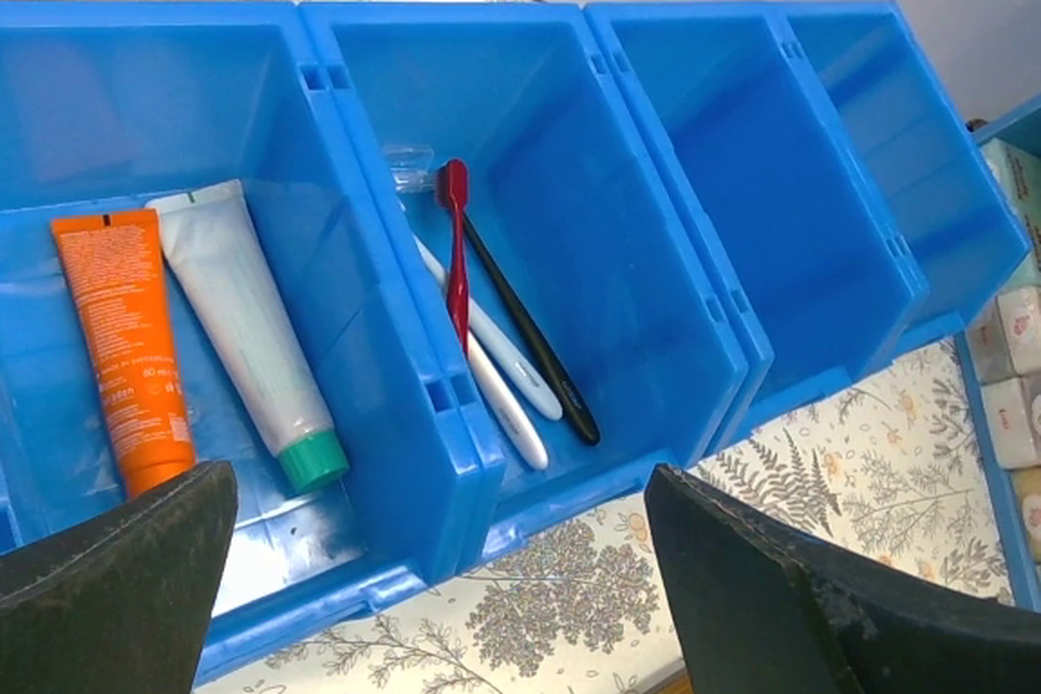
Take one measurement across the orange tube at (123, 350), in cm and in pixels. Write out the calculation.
Physical size ~ 3.3 cm
Edge pixels: (92, 359), (172, 337)
Apparent size = sqrt((172 - 92)**2 + (359 - 337)**2) = 83 px
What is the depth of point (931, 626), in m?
0.065
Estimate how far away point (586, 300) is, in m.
0.389
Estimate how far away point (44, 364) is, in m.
0.305
